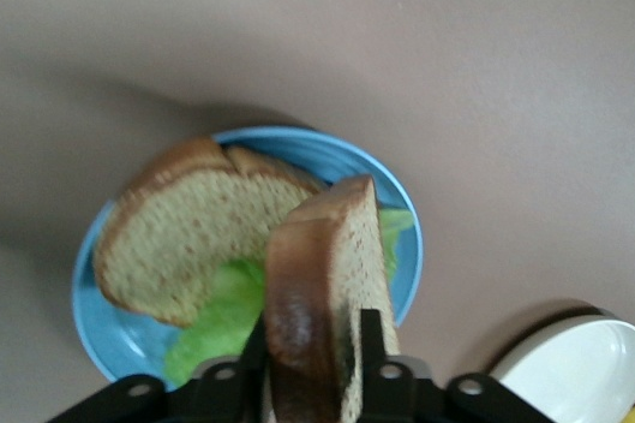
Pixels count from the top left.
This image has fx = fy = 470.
Input: what length is the bread slice near column 205, row 204
Roughly is fine.
Output: Roughly 10 centimeters.
Input: Find which of the bread slice near column 205, row 204 and the blue plate lies farther from the camera.
Output: The blue plate.
